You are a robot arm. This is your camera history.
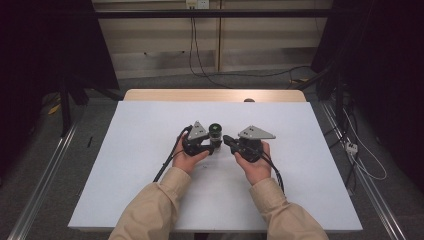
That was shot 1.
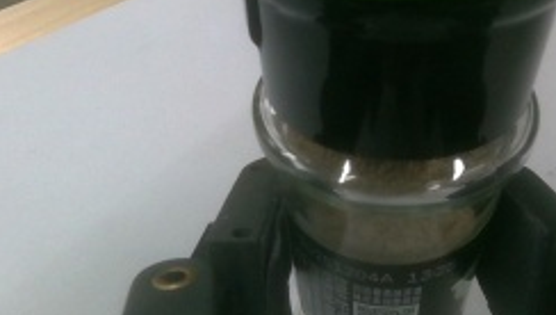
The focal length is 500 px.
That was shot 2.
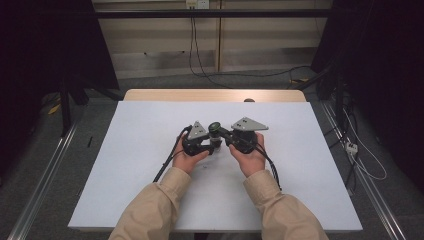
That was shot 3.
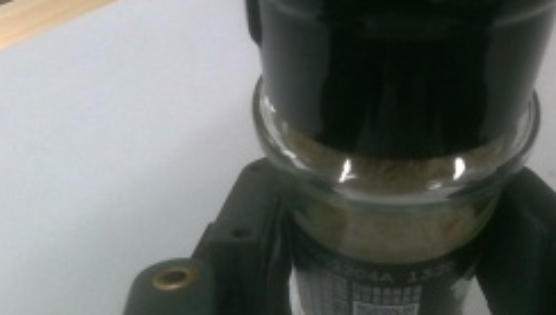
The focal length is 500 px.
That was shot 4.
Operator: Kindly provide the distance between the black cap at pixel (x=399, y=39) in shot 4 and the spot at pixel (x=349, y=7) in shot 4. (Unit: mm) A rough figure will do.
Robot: 6
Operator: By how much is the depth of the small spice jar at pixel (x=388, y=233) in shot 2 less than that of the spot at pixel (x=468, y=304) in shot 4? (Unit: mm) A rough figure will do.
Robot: 66
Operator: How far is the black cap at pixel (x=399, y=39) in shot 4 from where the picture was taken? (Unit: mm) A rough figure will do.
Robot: 47
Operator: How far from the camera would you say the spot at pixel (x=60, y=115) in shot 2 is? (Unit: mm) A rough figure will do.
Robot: 214
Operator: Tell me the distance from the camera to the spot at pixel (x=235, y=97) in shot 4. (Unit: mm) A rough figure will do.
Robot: 210
